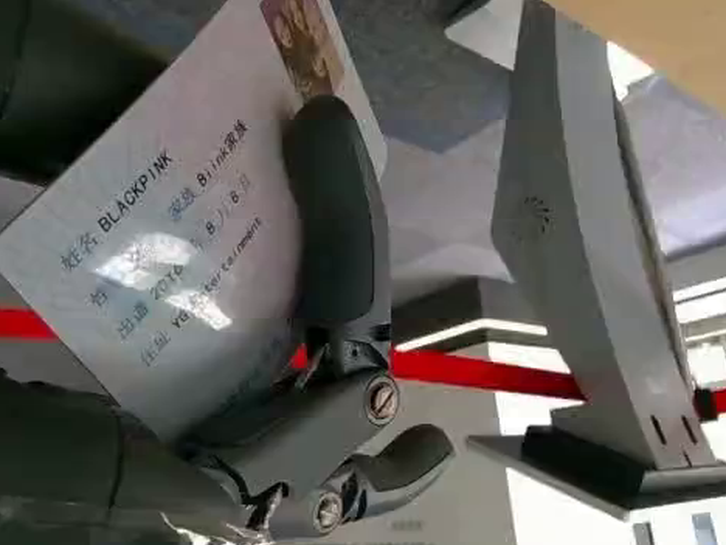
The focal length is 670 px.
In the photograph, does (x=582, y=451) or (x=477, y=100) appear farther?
(x=477, y=100)

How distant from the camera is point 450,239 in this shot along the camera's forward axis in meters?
2.84

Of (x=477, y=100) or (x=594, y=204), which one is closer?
(x=594, y=204)

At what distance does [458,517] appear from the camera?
3.12 metres

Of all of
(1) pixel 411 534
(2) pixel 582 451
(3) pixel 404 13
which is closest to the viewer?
(2) pixel 582 451

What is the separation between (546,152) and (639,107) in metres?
0.89

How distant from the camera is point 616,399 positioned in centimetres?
110.7

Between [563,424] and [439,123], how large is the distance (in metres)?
1.03

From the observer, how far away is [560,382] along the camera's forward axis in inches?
46.41

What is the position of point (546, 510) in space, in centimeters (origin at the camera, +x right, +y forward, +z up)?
(82.6, 305.5, -107.1)

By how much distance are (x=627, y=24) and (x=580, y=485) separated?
0.81 m

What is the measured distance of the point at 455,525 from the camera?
3.13 m

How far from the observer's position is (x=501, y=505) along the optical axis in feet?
9.75

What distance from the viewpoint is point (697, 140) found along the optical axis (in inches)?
89.02

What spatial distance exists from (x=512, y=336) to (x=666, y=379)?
223.9 centimetres

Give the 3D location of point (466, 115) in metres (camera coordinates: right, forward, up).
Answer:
(0.289, 1.911, 0.443)

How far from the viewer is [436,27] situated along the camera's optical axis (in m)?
1.52
